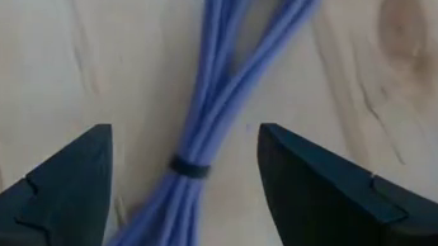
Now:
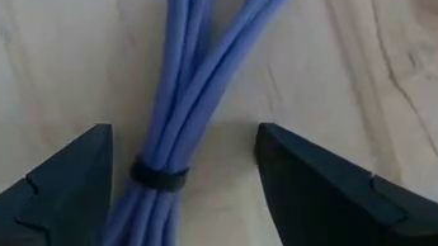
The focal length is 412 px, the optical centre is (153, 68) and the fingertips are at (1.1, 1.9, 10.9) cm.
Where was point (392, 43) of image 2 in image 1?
[368, 79]
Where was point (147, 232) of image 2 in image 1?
[178, 209]
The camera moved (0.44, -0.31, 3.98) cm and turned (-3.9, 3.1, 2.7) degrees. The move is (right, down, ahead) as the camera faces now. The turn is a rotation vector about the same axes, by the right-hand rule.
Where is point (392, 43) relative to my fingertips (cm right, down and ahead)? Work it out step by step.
Same point in image 1: (368, 79)
Lens distortion: small
With the camera's turn undone = (368, 79) rotated by (3.9, -3.1, -2.7) degrees = (340, 42)
Shift in x = 340 − 392 = -52 px
Pixels from centre = 340 − 153 = 187 px
Depth = (focal length × move right − pixels from centre × move ahead) ÷ shift = (412 × 0.44 − 187 × 3.98) ÷ (-52) = (181.28 − 744.26) ÷ (-52) = -562.98 ÷ (-52) = 10.8 cm
Right of the camera = (x − centre x) × depth ÷ focal length = (392 − 153) × 10.8 ÷ 412 = 6.3 cm
Down from the camera = (y − centre y) × depth ÷ focal length = (43 − 68) × 10.8 ÷ 412 = -0.7 cm
Offset = (right, down, depth) − fingertips = (6.3, -0.7, 10.8) − (1.1, 1.9, 10.9) = (5.2, -2.6, -0.1) cm
Between the fingers? no
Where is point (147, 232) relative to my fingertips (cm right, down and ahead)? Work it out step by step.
Same point in image 1: (178, 209)
Lens distortion: small
With the camera's turn undone = (178, 209) rotated by (3.9, -3.1, -2.7) degrees = (161, 177)
Shift in y = 177 − 232 = -55 px
Pixels from centre = 177 − 68 = 109 px
Depth = (focal length × move down − pixels from centre × move ahead) ÷ shift = (412 × (-0.31) − 109 × 3.98) ÷ (-55) = (-127.72 − 433.82) ÷ (-55) = -561.54 ÷ (-55) = 10.2 cm
Right of the camera = (x − centre x) × depth ÷ focal length = (147 − 153) × 10.2 ÷ 412 = -0.1 cm
Down from the camera = (y − centre y) × depth ÷ focal length = (232 − 68) × 10.2 ÷ 412 = 4.1 cm
Offset = (right, down, depth) − fingertips = (-0.1, 4.1, 10.2) − (1.1, 1.9, 10.9) = (-1.2, 2.2, -0.7) cm
Between the fingers? no
